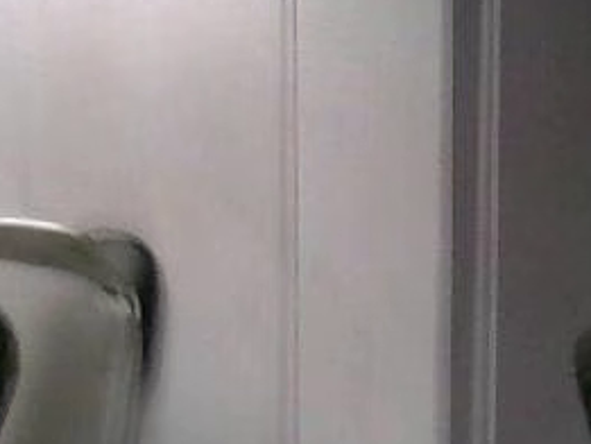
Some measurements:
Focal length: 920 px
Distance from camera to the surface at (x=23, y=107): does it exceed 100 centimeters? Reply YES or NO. NO.
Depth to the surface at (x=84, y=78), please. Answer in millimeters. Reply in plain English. The camera sees the surface at (x=84, y=78) at a depth of 622 millimeters.
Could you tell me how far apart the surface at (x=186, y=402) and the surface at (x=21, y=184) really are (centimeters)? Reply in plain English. Straight-line distance, the surface at (x=186, y=402) to the surface at (x=21, y=184): 18.9 centimeters.
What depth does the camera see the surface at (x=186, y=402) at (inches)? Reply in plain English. Looking through the camera, the surface at (x=186, y=402) is about 25.0 inches away.
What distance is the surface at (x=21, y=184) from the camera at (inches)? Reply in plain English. The range from the camera to the surface at (x=21, y=184) is 24.4 inches.
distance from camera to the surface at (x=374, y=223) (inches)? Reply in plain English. The camera is separated from the surface at (x=374, y=223) by 25.6 inches.
